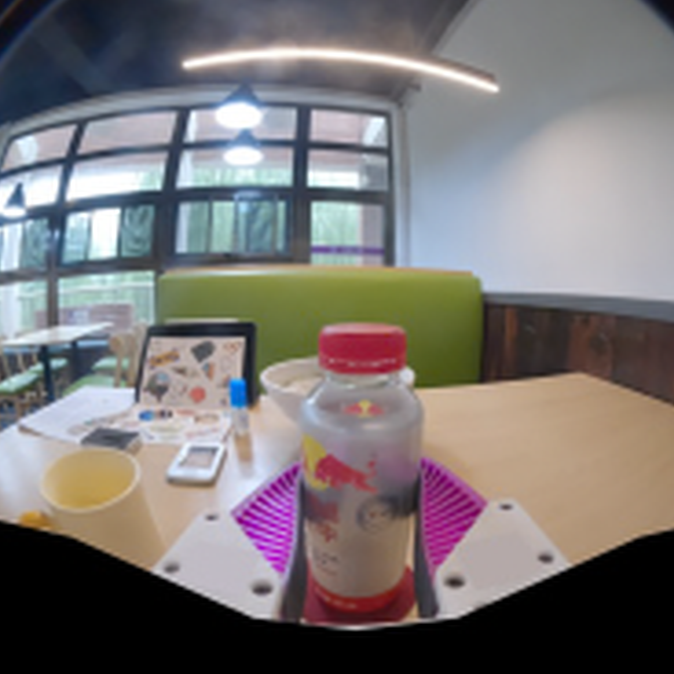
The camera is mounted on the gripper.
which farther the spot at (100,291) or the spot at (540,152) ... the spot at (100,291)
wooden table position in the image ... (569,445)
